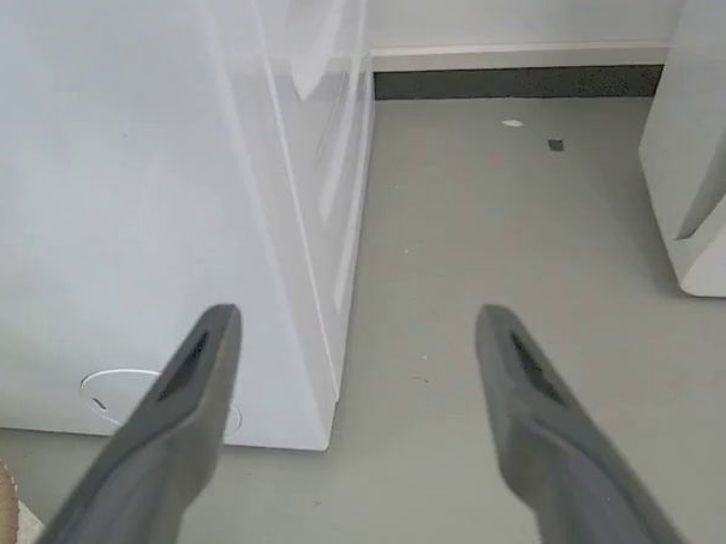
Which one is closer to the lens, pixel x=59, y=330 or pixel x=82, y=84, in this image?
=> pixel x=82, y=84
Tell me the distance from the viewpoint to pixel x=650, y=442. [metres] A rough figure will do. Leave out the unit.
=> 0.47
Pixel x=531, y=11 vs pixel x=656, y=333, which is nearer the lens?
=> pixel x=656, y=333
From this vantage point, how far off is pixel x=458, y=274 in metres? A rough figure will do. Leave out the unit.
=> 0.60
how far between pixel x=82, y=84 and pixel x=531, y=11
[metres] A rough figure will do. Leave out the unit.
=> 0.63
More than 0.4 m between the camera and pixel x=546, y=48?
=> Yes.
What's the spatial distance between pixel x=546, y=48 and pixel x=650, y=442 in metres? A rough figure will do. Leave out the unit.
=> 0.50
